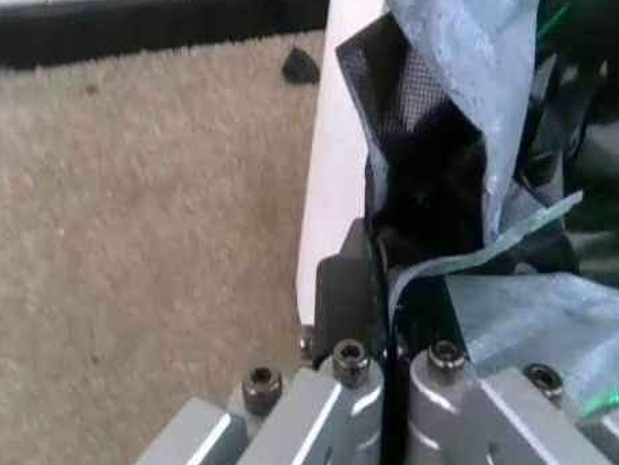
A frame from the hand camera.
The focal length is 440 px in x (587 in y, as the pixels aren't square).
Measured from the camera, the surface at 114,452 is 30.5 cm away.
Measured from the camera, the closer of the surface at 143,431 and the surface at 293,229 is the surface at 143,431.
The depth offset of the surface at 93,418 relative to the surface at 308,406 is 23.7 cm.
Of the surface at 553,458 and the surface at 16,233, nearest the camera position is the surface at 553,458.
